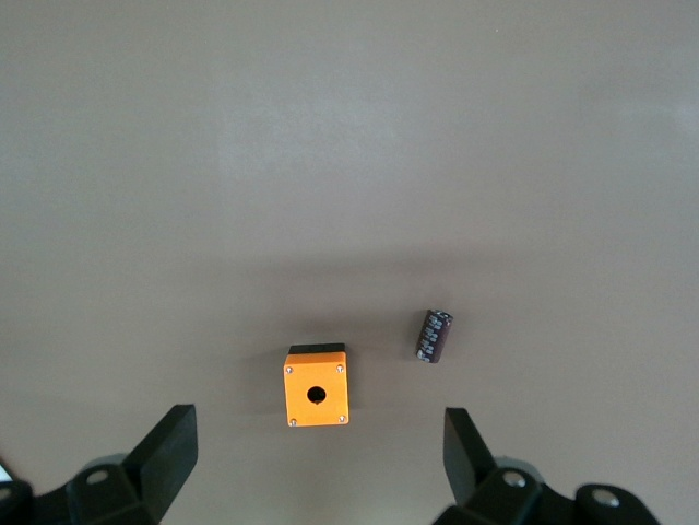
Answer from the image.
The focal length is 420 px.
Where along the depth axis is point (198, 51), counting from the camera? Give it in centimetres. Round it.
Depth: 48 cm.
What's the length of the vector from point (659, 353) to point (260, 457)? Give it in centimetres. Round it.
Somewhere around 56 cm.
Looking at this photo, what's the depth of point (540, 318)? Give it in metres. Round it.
0.55 m, roughly.
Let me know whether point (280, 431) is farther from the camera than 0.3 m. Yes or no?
yes
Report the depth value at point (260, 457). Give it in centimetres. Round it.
57 cm or so.
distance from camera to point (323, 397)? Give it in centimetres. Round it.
That's 50 cm.
